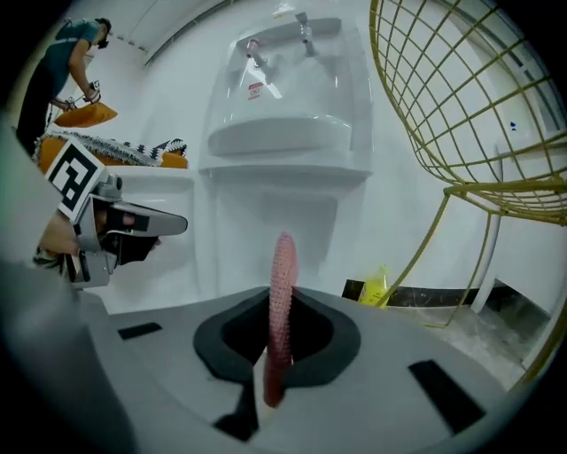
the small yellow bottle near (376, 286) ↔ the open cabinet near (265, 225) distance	38.7 centimetres.
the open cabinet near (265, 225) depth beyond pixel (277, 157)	25.4 centimetres.
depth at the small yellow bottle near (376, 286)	32.1 centimetres.
